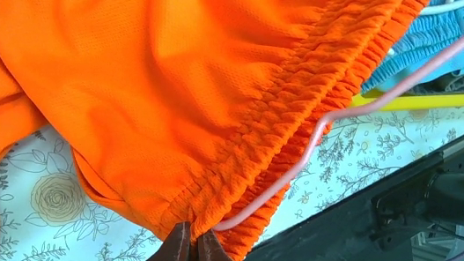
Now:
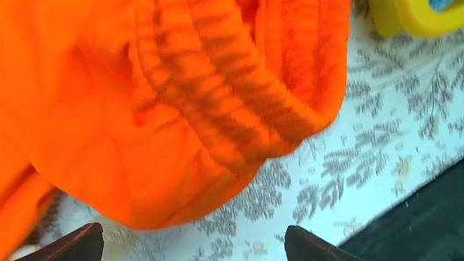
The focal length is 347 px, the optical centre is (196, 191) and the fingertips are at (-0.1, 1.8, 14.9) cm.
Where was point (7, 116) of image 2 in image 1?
[17, 39]
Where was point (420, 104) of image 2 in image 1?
[325, 156]
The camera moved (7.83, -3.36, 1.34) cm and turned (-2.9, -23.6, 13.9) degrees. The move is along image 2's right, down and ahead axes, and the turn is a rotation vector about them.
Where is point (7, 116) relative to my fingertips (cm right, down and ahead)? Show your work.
Same point in image 1: (17, 39)
Lens distortion: small
With the camera's turn undone = (17, 39) rotated by (2.9, 23.6, -13.9) degrees = (142, 65)
Parallax in x = 142 - 7 = 135 px
Pixels from centre = 142 - 196 = -54 px
Depth = (focal length * move right - pixels from centre * move ahead) / parallax = (347 * 7.83 - (-54) * 1.34) / 135 = (2717.01 - (-72.36)) / 135 = 2789.37 / 135 = 20.7 cm
Right of the camera = (x - centre x) * depth / focal length = (7 - 196) * 20.7 / 347 = -11.3 cm
Down from the camera = (y - centre y) * depth / focal length = (116 - 191) * 20.7 / 347 = -4.5 cm
From the fingertips = (right, down, depth) - fingertips = (-11.3, -4.5, 20.7) - (-0.1, 1.8, 14.9) = (-11.2, -6.3, 5.8) cm
Between the fingers? no
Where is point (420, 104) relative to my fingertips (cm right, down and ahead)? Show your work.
Same point in image 1: (325, 156)
Lens distortion: small
With the camera's turn undone = (325, 156) rotated by (2.9, 23.6, -13.9) degrees = (511, 65)
Parallax in x = 511 - 420 = 91 px
Pixels from centre = 511 - 196 = 315 px
Depth = (focal length * move right - pixels from centre * move ahead) / parallax = (347 * 7.83 - 315 * 1.34) / 91 = (2717.01 - 422.1) / 91 = 2294.91 / 91 = 25.2 cm
Right of the camera: about 16.5 cm
Down from the camera: about -6.5 cm
From the fingertips = (right, down, depth) - fingertips = (16.5, -6.5, 25.2) - (-0.1, 1.8, 14.9) = (16.6, -8.3, 10.3) cm
Between the fingers? no
